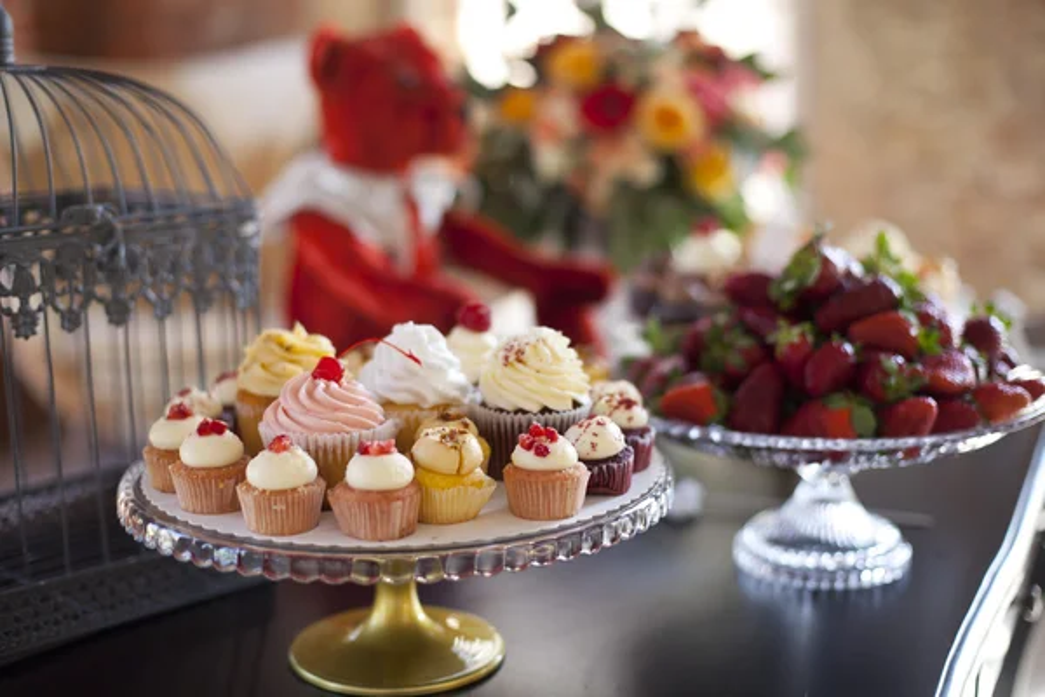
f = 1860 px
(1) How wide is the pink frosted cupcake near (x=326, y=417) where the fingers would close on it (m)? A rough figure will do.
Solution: About 0.07 m
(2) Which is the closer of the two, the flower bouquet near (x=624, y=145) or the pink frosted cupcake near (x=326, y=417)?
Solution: The pink frosted cupcake
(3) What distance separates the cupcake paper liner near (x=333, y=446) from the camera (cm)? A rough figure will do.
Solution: About 96 cm
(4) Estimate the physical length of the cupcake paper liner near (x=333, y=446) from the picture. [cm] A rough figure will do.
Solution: About 7 cm
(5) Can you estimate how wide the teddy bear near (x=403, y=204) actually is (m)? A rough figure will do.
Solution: About 0.22 m
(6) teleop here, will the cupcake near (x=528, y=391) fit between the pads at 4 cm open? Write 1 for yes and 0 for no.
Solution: 0
